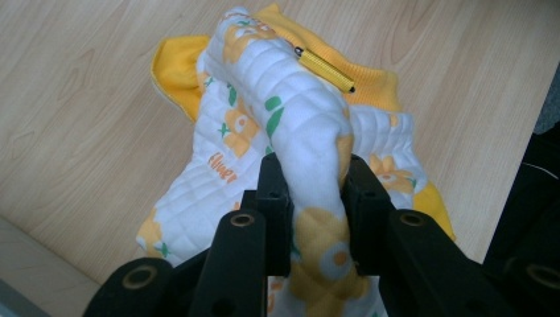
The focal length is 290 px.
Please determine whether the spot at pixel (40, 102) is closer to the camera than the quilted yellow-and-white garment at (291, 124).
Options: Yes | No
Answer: No
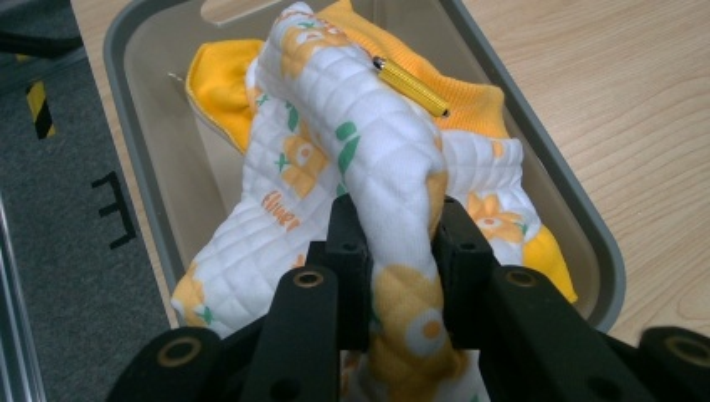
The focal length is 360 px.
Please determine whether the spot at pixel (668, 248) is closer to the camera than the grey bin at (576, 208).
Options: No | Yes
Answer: No
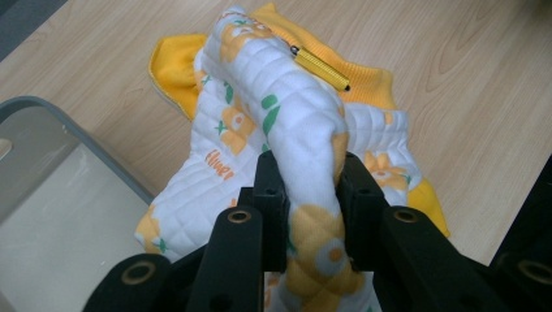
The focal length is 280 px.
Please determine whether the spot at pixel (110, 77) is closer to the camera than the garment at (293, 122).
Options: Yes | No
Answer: No
